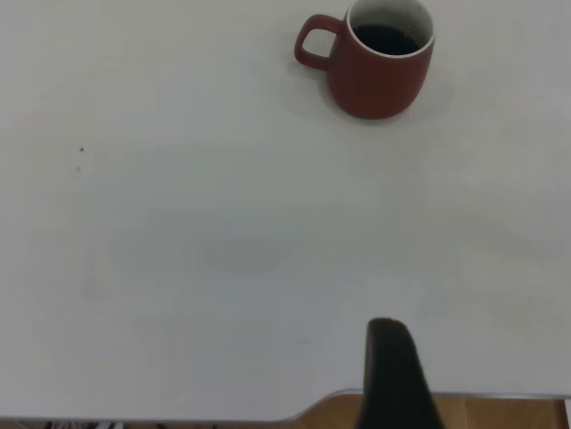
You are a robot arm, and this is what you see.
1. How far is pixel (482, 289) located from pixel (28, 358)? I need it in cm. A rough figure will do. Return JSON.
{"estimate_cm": 38}
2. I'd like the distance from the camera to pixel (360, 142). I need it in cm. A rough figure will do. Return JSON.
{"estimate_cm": 58}
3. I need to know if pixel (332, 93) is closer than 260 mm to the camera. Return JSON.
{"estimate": false}
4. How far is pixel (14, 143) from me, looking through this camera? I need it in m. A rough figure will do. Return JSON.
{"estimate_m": 0.55}
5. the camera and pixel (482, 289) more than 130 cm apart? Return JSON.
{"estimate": false}
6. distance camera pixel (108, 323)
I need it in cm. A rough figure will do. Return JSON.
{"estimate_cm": 49}
